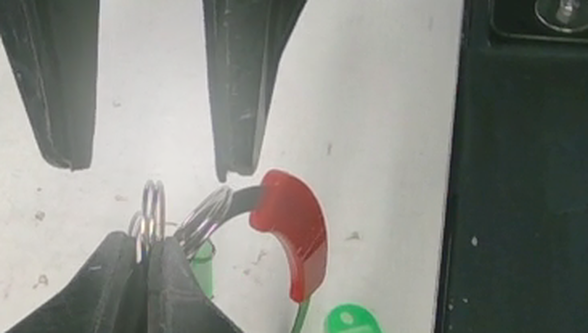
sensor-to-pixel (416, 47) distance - 0.39 metres
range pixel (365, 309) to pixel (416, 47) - 0.15 metres
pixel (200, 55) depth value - 0.39 metres
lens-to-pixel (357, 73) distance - 0.38 metres
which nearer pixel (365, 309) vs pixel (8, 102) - Pixel (365, 309)
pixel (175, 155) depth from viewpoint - 0.36 metres
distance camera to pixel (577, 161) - 0.34 metres
